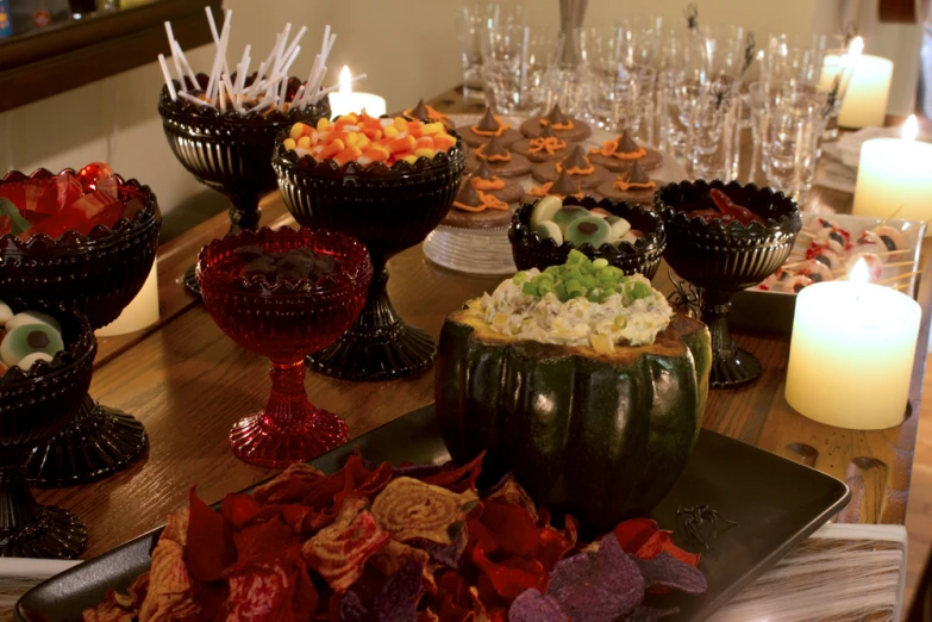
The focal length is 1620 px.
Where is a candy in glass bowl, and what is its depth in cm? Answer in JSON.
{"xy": [377, 213], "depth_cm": 109.0}
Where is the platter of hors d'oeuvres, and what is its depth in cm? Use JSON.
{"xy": [850, 248], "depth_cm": 129.2}
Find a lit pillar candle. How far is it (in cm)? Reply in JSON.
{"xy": [852, 353], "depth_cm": 108.5}
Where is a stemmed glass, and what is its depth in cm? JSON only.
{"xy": [285, 333], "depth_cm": 98.9}
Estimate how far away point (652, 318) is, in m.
0.939
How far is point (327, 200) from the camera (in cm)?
108.5
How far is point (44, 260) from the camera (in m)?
0.948
